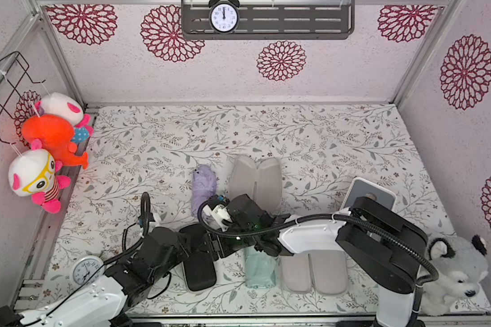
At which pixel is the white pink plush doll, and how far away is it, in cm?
(59, 104), 95.5 cm
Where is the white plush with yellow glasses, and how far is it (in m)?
(33, 173), 0.810 m
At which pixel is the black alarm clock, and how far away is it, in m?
(224, 6), 0.909 m
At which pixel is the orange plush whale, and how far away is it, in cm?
(46, 129), 91.4 cm
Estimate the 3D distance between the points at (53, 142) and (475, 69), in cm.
116.0
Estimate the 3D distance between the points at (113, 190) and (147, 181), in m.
0.105
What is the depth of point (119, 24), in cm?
103.6
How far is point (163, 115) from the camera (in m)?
1.208
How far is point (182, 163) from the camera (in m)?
1.076
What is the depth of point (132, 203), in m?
0.984
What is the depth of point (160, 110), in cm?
122.8
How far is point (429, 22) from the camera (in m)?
1.034
